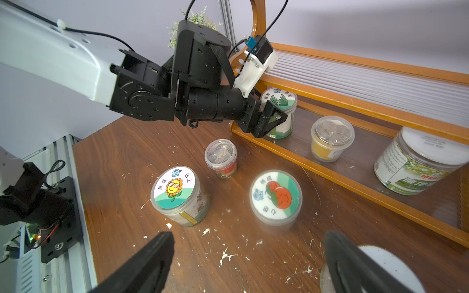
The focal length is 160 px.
To reach the green-lidded jar seen at [279, 99], the hand has to go right.
In the tool frame, the up-or-down offset from the tool line to the green-lidded jar seen at [279, 99] is 1.8 cm up.
